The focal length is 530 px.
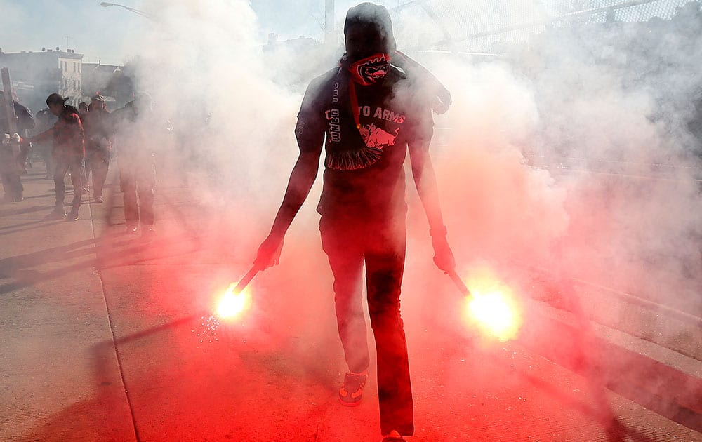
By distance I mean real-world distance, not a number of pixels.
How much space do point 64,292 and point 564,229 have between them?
16.1ft

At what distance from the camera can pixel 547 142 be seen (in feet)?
23.4

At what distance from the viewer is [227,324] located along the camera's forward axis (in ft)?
10.9

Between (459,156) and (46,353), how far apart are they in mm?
4708

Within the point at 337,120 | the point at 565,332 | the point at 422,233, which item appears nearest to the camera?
the point at 337,120

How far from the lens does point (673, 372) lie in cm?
293

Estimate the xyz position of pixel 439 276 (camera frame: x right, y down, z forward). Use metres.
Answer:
(0.75, 0.47, 4.50)

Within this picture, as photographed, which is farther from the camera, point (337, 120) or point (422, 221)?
point (422, 221)

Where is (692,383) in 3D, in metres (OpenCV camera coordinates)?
(1.82, 0.86, 2.83)

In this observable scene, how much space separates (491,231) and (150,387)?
13.2 feet

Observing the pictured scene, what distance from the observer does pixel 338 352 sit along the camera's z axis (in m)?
3.00

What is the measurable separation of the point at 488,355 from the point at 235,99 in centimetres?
439

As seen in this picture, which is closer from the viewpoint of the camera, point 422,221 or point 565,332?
point 565,332

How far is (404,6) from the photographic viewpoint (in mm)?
4590

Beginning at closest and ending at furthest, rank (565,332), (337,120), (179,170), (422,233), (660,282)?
(337,120), (565,332), (660,282), (422,233), (179,170)

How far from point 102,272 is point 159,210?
317 cm

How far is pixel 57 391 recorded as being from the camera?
8.12 ft

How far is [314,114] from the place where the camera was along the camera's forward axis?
7.16ft

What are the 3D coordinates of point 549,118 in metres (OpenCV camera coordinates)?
(2.21, -1.14, 5.91)

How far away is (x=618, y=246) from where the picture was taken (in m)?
5.82

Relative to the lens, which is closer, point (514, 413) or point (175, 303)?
point (514, 413)

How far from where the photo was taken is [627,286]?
451cm

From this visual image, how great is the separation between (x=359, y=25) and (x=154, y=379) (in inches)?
75.5
